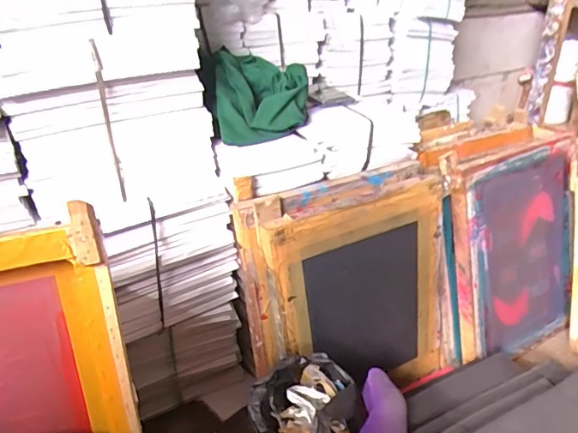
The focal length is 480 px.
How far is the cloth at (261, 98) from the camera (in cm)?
89.2
